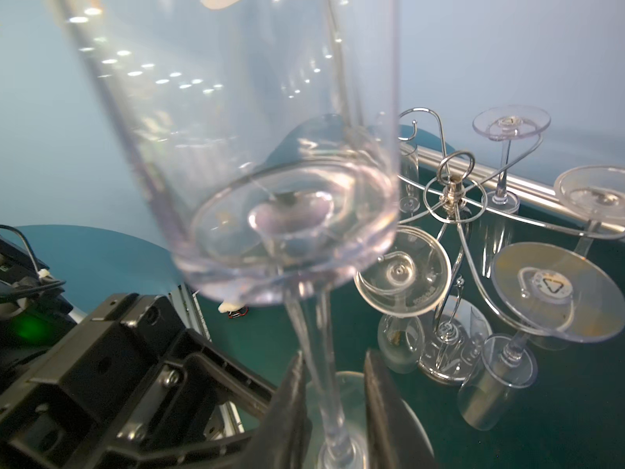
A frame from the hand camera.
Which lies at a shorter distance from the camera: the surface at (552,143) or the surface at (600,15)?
The surface at (600,15)

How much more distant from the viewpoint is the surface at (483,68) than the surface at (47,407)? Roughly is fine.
37 cm

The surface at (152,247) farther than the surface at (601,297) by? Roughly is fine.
57 cm

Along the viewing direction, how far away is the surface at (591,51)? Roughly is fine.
34 cm

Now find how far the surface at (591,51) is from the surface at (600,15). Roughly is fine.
4 cm

